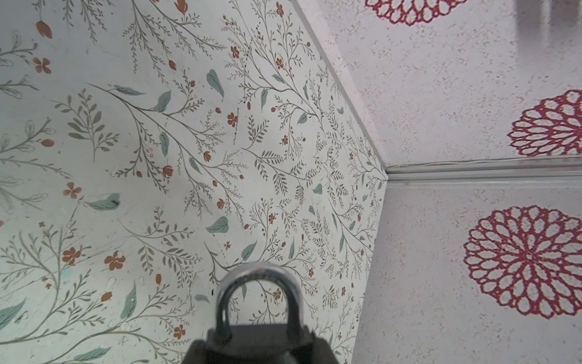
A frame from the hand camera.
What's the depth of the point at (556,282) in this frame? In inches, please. 22.5
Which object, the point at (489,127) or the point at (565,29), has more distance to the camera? point at (489,127)
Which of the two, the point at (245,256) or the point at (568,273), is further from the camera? point at (568,273)
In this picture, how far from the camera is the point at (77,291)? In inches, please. 8.8
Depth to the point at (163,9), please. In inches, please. 11.5
